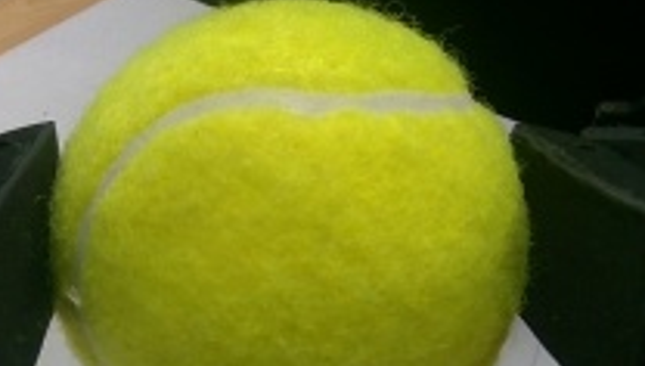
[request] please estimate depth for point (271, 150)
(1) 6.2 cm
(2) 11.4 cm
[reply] (1)
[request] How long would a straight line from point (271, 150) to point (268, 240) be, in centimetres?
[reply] 0.8 cm
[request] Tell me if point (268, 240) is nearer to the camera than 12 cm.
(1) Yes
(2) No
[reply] (1)
